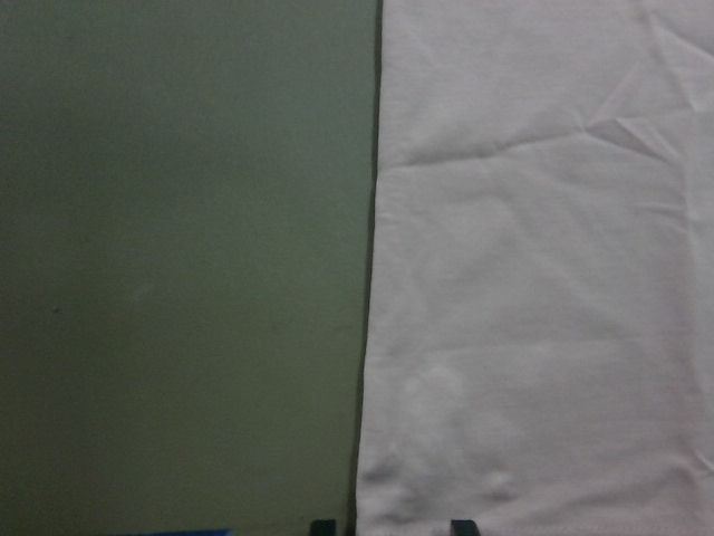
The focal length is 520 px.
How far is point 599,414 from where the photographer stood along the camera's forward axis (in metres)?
0.17

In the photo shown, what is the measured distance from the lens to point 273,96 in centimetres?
16.8

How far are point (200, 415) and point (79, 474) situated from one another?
39mm

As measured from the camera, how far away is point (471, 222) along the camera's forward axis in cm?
16.8

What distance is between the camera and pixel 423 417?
162 millimetres

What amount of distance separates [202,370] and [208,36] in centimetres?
10.7

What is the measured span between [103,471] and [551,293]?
0.490ft

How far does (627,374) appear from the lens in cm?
16.6

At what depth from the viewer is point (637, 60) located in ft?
0.57

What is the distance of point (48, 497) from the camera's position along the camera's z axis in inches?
6.07

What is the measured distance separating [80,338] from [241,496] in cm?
6.9

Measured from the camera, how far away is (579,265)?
16.8 centimetres

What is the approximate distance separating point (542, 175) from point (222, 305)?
11.1 cm

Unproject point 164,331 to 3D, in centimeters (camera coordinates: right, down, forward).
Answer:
(-6.0, 1.9, 16.0)

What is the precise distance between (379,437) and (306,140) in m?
0.10

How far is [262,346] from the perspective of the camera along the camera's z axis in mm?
161

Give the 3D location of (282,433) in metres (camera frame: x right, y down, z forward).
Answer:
(-0.023, 0.050, 0.159)

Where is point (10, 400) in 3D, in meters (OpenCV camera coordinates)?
(-0.105, 0.039, 0.156)
